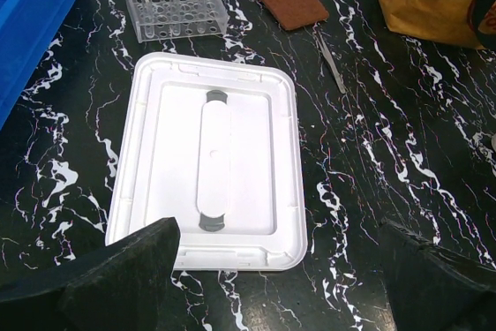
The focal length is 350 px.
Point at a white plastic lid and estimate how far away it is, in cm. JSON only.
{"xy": [211, 154], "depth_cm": 43.6}
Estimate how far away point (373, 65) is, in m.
0.591
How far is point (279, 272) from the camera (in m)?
0.398
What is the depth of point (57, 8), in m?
0.458
